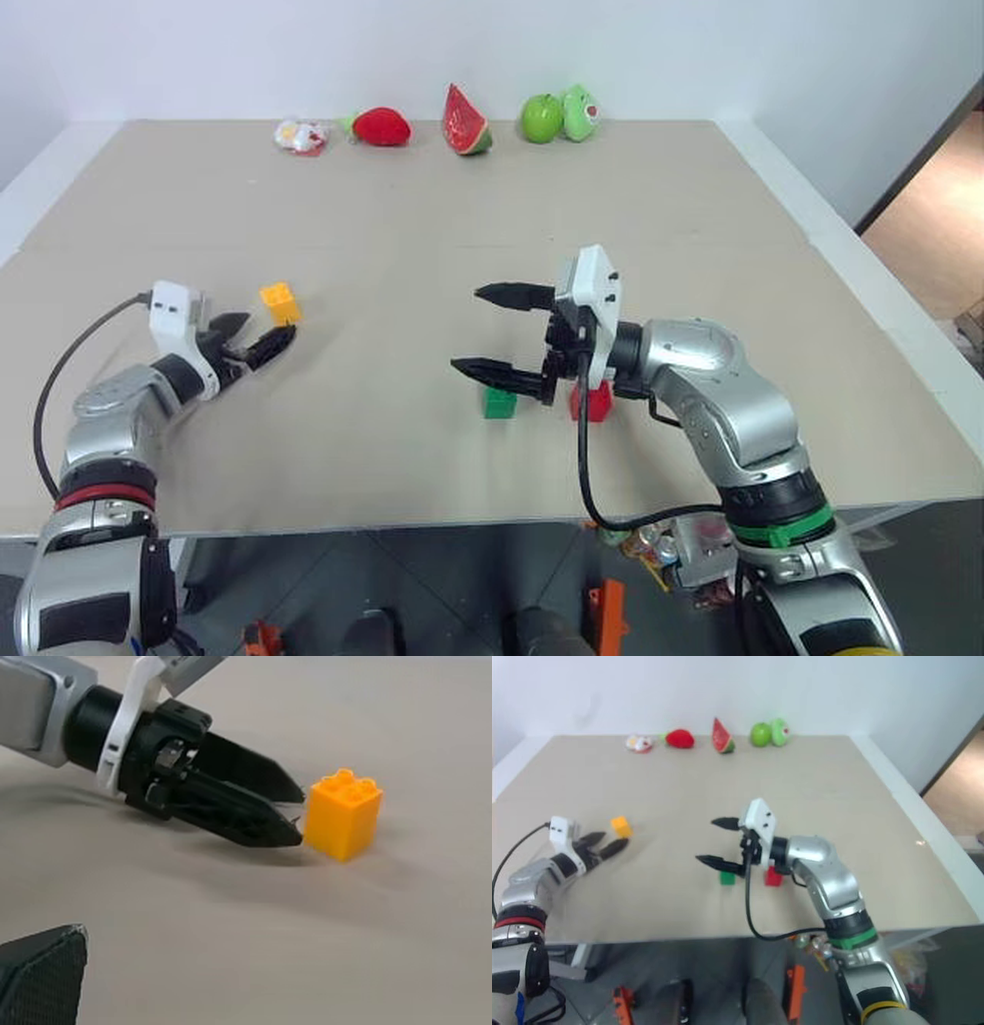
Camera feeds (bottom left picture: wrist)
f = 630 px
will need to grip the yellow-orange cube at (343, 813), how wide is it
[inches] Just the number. 1.8
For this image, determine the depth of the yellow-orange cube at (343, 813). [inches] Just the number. 13.7
